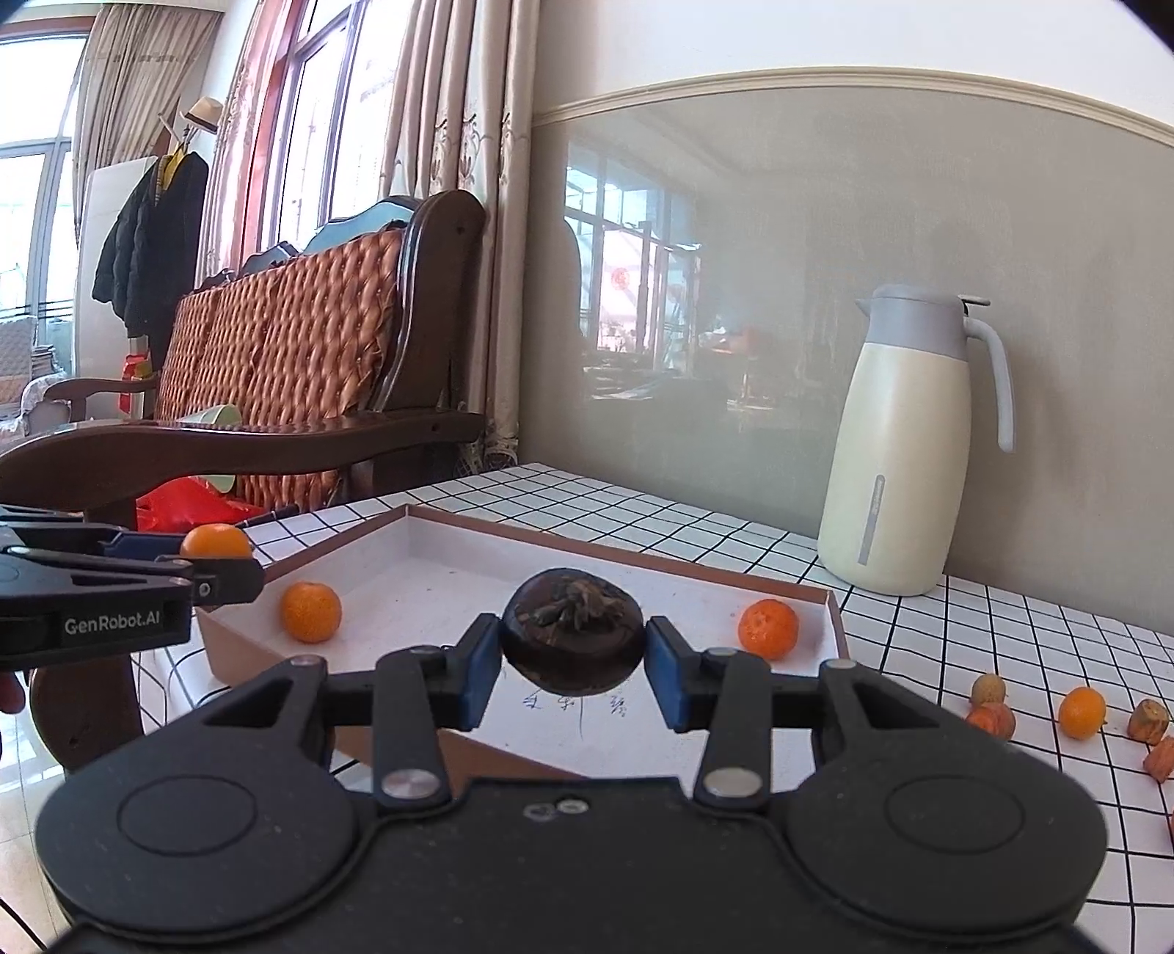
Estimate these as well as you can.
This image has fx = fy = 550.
Q: Can the hand, opened 0.09 m, get around the dark fruit seen at column 572, row 630?
Options: No | Yes
A: Yes
